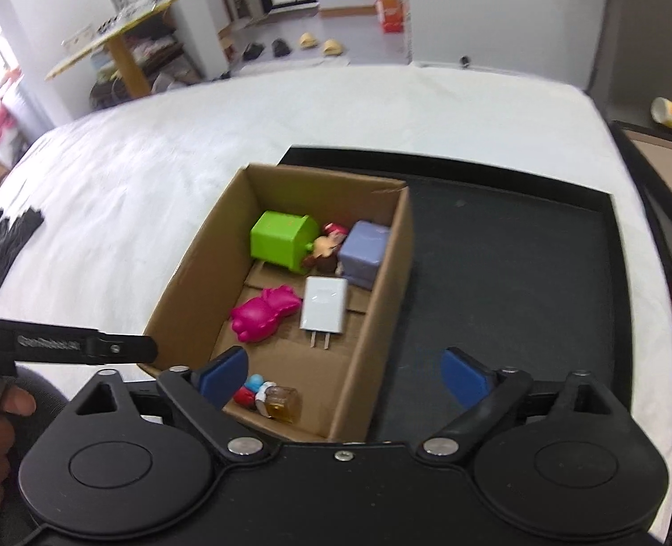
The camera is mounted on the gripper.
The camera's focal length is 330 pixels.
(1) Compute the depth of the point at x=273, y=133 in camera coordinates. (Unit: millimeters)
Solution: approximately 496mm
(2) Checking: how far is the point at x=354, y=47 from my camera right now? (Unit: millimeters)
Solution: approximately 1684mm
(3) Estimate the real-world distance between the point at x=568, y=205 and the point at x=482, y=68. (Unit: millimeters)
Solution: approximately 1377mm
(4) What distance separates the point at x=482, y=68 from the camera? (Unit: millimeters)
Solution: approximately 1273mm
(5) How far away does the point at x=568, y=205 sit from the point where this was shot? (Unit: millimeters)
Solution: approximately 323mm
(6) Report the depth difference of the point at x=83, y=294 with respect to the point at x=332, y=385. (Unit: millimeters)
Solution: approximately 123mm
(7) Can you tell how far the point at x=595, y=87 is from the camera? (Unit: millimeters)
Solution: approximately 1027mm
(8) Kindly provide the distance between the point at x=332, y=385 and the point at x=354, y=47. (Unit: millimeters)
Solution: approximately 2042mm
